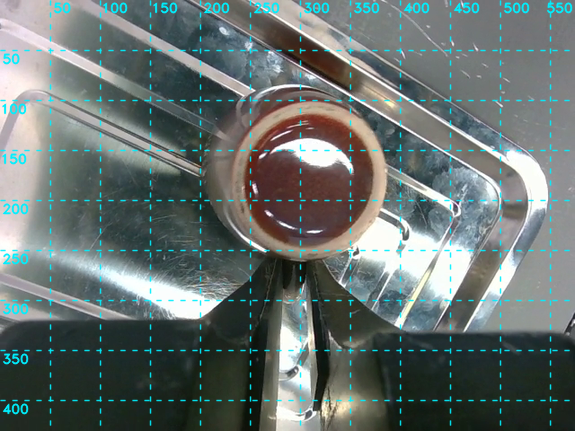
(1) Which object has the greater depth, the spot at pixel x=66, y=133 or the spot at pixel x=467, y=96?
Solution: the spot at pixel x=467, y=96
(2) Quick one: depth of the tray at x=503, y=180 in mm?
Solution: 194 mm
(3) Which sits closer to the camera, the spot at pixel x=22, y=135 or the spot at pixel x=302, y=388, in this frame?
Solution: the spot at pixel x=22, y=135
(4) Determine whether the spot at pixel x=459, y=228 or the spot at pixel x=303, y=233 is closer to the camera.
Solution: the spot at pixel x=303, y=233
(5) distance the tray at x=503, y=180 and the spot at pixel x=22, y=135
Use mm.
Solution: 240 mm
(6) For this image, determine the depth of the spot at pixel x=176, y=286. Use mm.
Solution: 177 mm
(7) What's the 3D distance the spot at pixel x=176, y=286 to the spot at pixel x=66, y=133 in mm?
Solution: 87 mm
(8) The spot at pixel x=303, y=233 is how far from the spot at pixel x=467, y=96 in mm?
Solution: 143 mm
